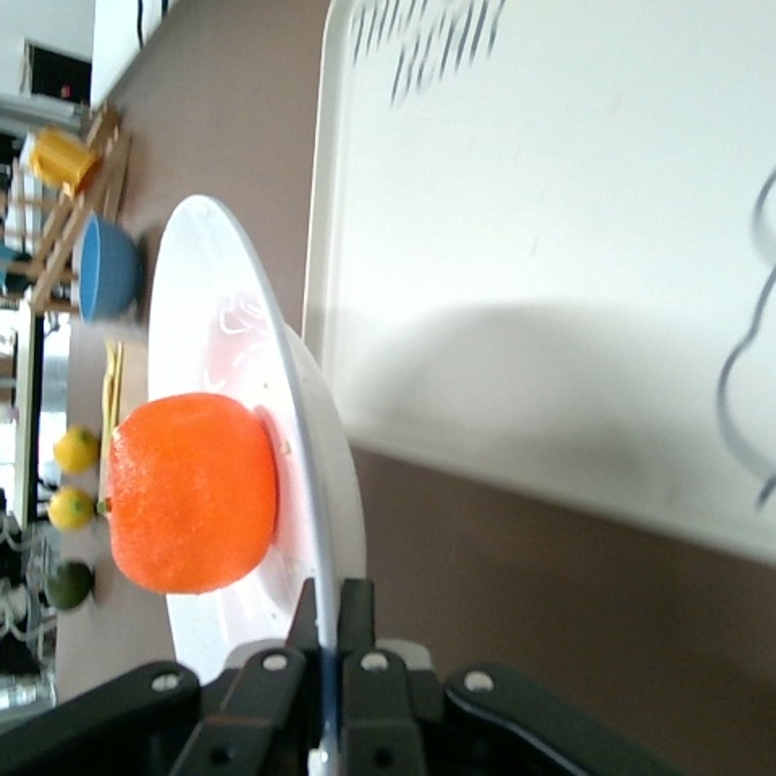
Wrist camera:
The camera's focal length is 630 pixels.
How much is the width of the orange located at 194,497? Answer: Approx. 2 in
